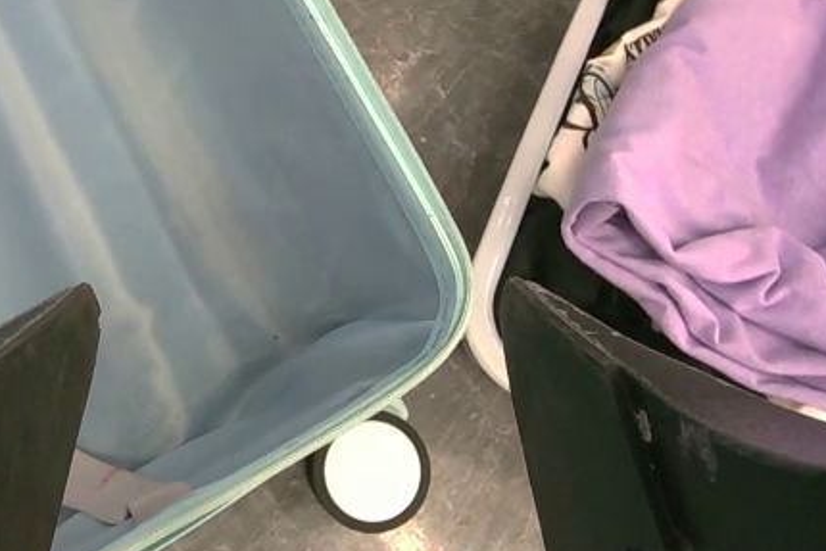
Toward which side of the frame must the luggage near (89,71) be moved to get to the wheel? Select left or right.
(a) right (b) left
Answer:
(a)
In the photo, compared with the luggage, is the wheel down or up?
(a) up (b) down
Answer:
(b)
